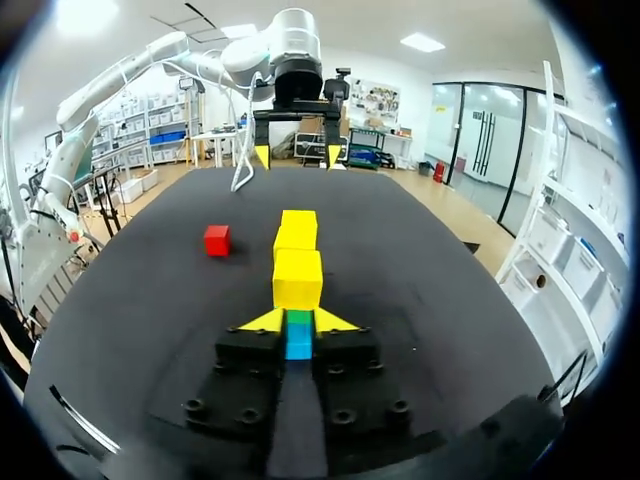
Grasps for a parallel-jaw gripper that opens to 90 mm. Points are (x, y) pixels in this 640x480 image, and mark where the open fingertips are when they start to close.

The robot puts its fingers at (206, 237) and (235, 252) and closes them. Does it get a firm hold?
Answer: Yes

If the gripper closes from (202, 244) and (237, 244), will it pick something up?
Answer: Yes

